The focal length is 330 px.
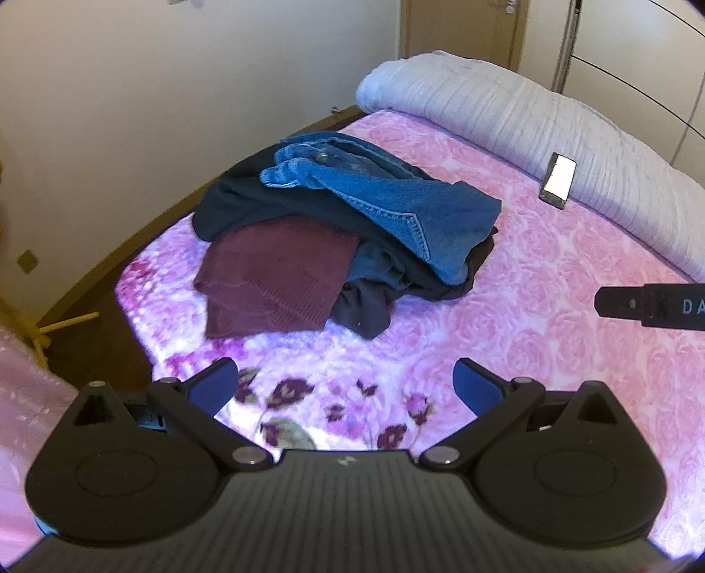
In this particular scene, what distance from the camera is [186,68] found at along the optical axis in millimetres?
1131

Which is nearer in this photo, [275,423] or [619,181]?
[275,423]

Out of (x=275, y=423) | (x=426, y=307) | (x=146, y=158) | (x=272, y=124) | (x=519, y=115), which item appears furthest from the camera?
(x=272, y=124)

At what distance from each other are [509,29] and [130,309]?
8.582 feet

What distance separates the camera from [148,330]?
478 mm

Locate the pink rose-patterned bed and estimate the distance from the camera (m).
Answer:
(551,308), 0.542 m

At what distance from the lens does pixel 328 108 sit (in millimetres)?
2088

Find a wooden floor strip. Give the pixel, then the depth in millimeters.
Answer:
(88, 304), 1271 millimeters

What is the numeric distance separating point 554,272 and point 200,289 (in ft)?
2.246

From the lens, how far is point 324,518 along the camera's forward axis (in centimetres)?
4.5

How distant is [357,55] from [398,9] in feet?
2.142

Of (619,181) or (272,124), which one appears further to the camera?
(272,124)

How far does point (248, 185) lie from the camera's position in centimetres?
45.0

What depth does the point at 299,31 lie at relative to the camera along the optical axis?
1468 mm

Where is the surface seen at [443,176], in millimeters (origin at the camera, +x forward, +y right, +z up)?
(777, 235, 278)

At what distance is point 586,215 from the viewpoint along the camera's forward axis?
714 mm

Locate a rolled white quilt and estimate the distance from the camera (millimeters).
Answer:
(528, 114), 799 millimeters

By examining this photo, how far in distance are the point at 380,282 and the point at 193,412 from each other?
425mm

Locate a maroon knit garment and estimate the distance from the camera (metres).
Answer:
(273, 282), 0.414 metres

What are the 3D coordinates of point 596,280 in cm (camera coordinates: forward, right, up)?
(58.2, 55.1, 1.2)

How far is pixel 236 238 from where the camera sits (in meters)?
0.480
